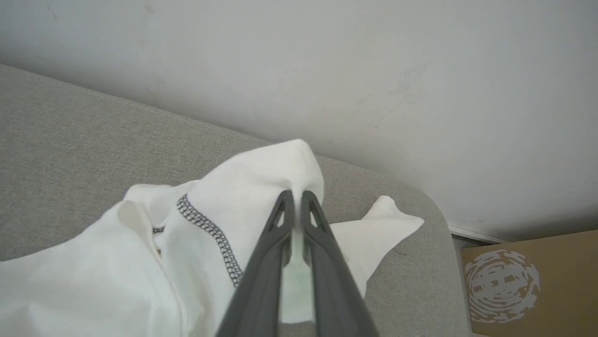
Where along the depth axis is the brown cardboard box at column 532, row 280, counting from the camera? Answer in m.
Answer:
In this image, the depth of the brown cardboard box at column 532, row 280 is roughly 0.536 meters.
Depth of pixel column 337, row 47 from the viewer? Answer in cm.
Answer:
In this image, the depth of pixel column 337, row 47 is roughly 24.7 centimeters.
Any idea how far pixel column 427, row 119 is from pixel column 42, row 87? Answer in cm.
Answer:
The actual distance between pixel column 427, row 119 and pixel column 42, row 87 is close to 46.1 centimeters.
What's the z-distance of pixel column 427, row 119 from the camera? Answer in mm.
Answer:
The distance from the camera to pixel column 427, row 119 is 324 millimeters.
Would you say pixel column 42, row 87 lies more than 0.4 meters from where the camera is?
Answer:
no
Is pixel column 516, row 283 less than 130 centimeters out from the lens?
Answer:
yes
